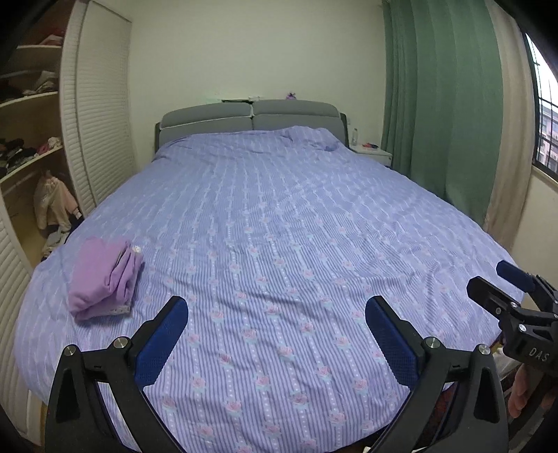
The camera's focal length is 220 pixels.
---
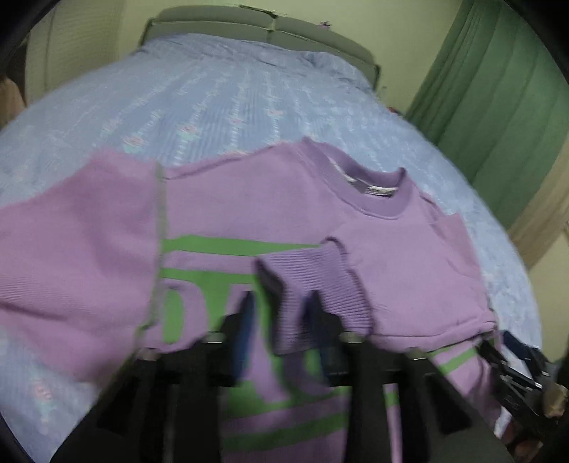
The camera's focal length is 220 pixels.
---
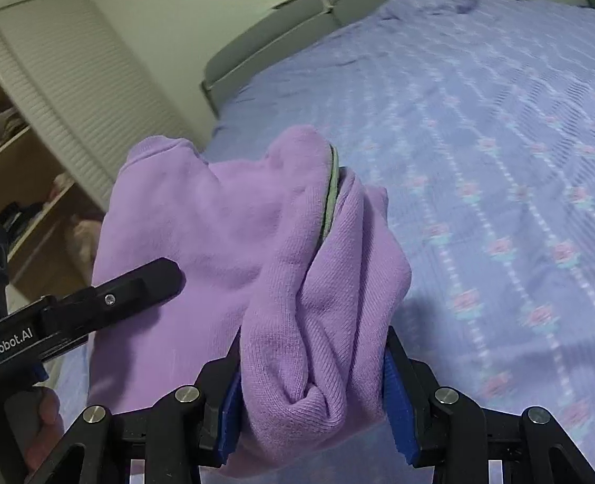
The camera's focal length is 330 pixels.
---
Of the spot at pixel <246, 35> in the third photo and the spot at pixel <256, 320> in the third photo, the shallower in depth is the spot at pixel <256, 320> in the third photo.
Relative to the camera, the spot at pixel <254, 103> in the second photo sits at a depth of 27.4 centimetres.
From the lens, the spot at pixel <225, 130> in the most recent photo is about 136.2 centimetres away.
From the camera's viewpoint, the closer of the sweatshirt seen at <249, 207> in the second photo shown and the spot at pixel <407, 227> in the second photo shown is the sweatshirt seen at <249, 207> in the second photo shown.
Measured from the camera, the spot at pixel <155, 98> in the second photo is 21.9 centimetres away.
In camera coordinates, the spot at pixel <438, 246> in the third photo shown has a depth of 25.3 centimetres.
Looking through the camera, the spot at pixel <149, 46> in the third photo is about 180.4 centimetres away.
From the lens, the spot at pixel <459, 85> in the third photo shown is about 43.0 centimetres away.
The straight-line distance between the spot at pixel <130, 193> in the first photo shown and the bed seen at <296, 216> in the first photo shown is 78.7 centimetres.
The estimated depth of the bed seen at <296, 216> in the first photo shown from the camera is 61.9 centimetres.
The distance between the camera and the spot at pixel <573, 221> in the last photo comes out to 18.6 centimetres.
